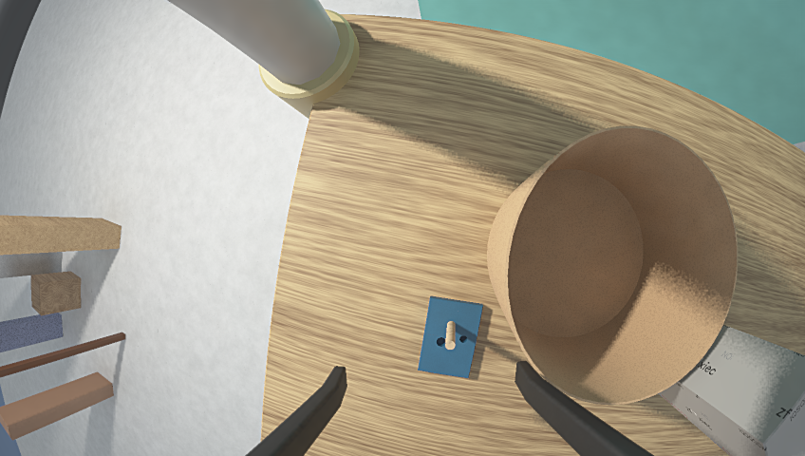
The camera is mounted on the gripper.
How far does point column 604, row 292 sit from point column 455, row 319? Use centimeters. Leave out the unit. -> 12.1
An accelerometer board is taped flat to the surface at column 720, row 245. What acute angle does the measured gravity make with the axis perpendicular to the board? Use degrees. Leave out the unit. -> 90
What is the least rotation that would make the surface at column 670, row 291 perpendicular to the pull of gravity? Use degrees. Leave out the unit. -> 88
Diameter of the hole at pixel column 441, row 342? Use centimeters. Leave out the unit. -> 0.8
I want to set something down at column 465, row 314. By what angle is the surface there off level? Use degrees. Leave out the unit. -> 0
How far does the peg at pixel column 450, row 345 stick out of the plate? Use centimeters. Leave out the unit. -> 4.8
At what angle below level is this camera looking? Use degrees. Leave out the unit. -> 82
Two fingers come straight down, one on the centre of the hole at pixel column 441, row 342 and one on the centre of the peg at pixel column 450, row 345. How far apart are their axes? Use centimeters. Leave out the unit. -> 1.6
